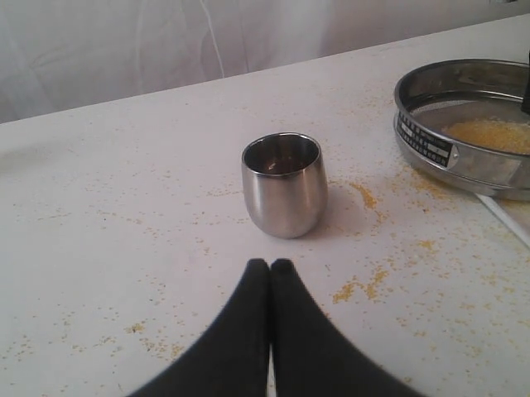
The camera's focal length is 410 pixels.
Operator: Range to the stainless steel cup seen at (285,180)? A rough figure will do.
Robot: 307 mm
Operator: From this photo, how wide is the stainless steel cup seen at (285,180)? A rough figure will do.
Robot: 68 mm
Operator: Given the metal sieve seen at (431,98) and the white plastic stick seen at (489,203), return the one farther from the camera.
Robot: the metal sieve
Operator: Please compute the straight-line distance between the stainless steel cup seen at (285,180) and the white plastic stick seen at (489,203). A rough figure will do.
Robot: 189 mm
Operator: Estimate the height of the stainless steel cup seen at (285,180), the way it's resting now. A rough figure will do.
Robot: 74 mm
